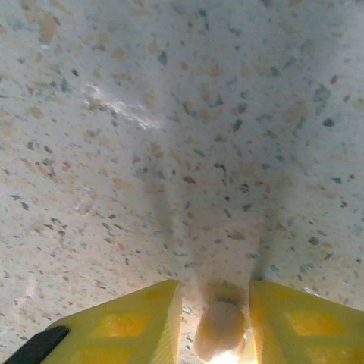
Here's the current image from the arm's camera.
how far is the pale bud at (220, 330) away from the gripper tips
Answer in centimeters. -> 1.0
